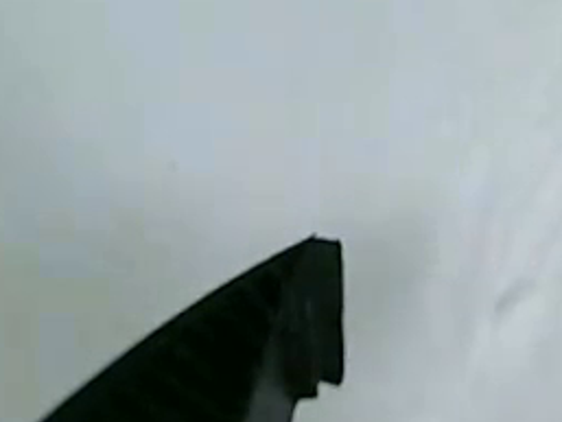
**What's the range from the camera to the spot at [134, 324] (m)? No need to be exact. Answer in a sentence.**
Measured from the camera, the spot at [134, 324] is 0.21 meters away.

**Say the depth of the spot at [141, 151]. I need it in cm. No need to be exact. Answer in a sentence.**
From where the picture was taken, the spot at [141, 151] is about 24 centimeters away.

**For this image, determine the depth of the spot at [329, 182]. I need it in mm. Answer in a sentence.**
The z-distance from the camera to the spot at [329, 182] is 227 millimeters.

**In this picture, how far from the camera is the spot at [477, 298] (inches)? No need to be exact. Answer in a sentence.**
Measured from the camera, the spot at [477, 298] is 8 inches away.

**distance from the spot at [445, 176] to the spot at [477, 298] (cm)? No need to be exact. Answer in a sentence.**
A straight line from the spot at [445, 176] to the spot at [477, 298] would be 3 centimeters long.

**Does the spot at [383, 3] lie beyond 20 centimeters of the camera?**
yes

